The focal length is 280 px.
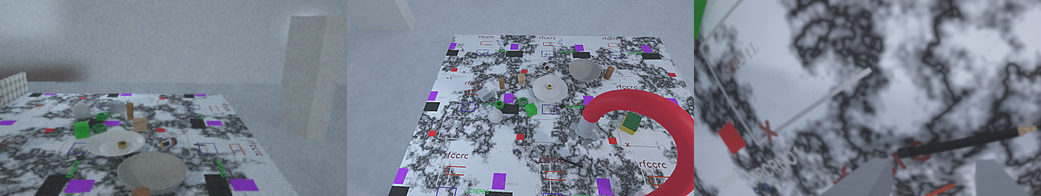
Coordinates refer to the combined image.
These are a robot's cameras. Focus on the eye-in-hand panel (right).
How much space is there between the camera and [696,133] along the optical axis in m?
0.312

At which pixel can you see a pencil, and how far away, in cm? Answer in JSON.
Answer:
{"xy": [963, 142], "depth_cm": 20.4}

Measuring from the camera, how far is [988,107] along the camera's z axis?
0.197m

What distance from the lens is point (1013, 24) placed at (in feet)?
0.559

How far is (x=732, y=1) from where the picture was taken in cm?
23.2

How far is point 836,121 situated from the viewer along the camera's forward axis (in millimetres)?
239

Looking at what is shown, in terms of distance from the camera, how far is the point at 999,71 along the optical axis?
0.185 meters
